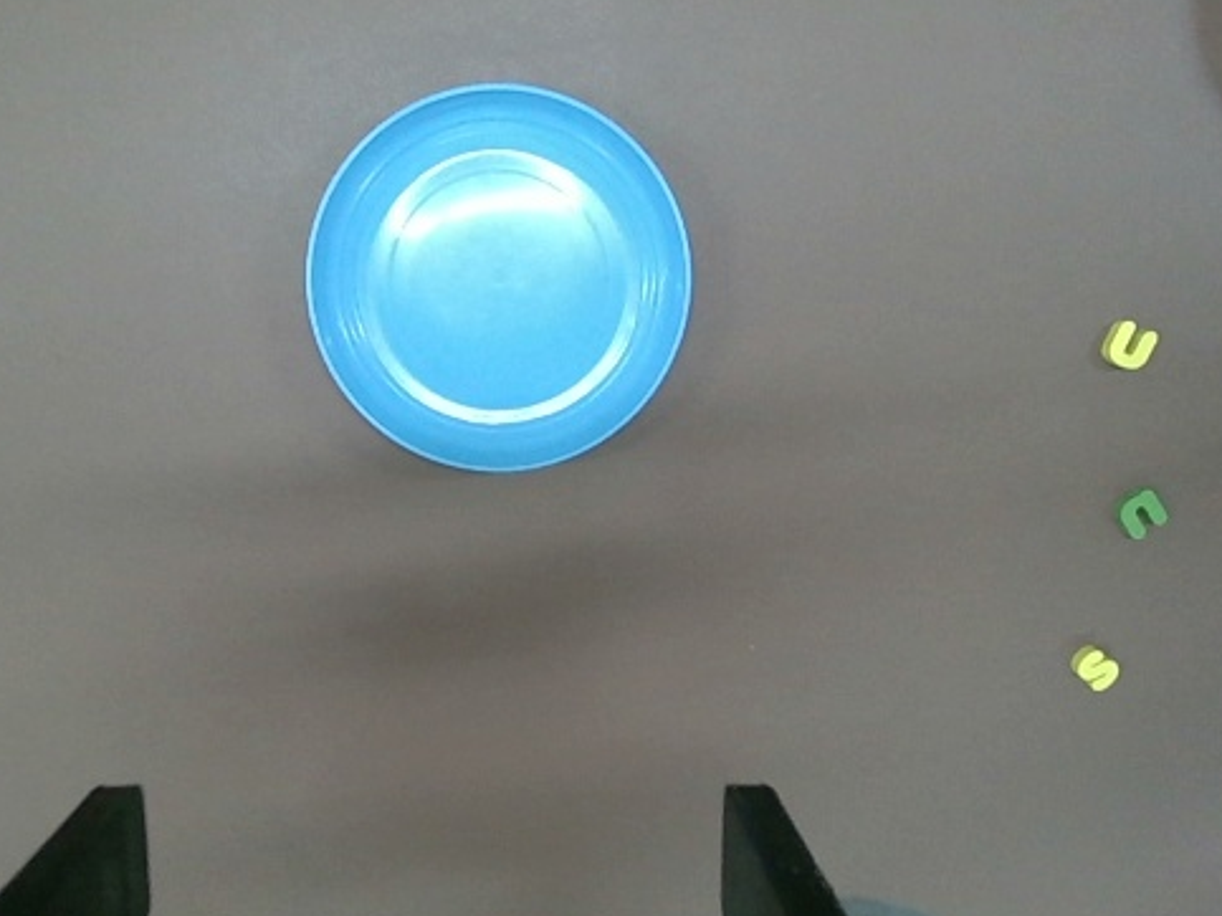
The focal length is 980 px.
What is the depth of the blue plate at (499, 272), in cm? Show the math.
Real size ≈ 19.6 cm
Opposite edges: (498, 84), (498, 469)
Apparent size = 469 - 84 = 385 px
Distance = focal length × real size / apparent size = 980 × 19.6 / 385 = 49.9 cm
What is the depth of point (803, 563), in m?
0.56
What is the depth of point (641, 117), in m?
0.51
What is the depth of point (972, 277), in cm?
53.3
